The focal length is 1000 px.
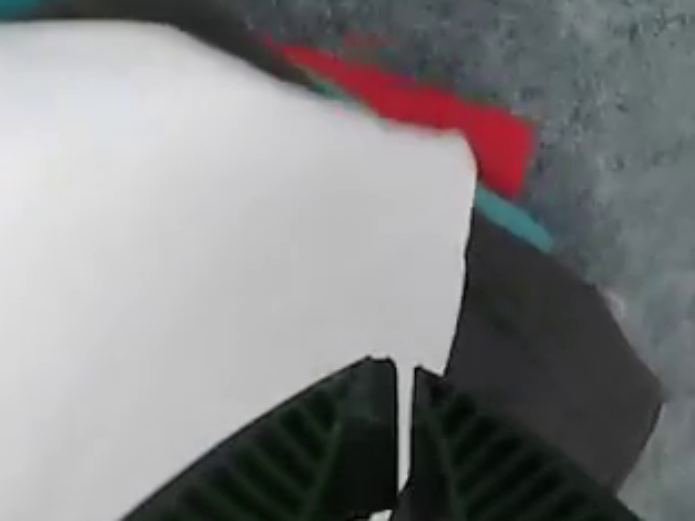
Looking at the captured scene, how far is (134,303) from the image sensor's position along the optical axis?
0.185 metres

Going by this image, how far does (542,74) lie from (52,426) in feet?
0.524

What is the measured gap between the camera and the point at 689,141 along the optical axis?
0.283 metres

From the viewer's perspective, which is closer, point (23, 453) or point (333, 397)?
point (333, 397)

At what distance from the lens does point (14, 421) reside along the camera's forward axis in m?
0.177

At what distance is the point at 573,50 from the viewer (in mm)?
275

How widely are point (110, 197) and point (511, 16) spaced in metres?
0.134

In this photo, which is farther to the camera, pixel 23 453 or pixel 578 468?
pixel 23 453

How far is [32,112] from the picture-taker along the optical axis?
0.603 ft

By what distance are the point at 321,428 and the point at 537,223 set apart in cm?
15.1

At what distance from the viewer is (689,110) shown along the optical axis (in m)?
0.284

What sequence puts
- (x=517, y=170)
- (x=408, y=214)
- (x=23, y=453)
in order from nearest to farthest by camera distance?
(x=23, y=453), (x=408, y=214), (x=517, y=170)

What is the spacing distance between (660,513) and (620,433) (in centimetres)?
8.4

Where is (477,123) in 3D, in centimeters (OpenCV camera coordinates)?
(3.2, -3.3, 24.2)

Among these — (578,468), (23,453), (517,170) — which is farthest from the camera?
(517,170)

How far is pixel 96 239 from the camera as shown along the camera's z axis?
184 millimetres

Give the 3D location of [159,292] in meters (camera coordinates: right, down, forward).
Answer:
(-0.033, 0.006, 0.187)

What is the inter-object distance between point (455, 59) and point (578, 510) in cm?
18.1

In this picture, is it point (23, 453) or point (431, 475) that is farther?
point (23, 453)

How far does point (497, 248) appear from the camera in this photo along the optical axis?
199mm

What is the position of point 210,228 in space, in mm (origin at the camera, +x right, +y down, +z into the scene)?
(-25, -6, 191)

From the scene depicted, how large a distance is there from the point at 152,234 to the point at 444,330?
5.7 centimetres

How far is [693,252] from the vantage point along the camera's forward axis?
0.915 ft
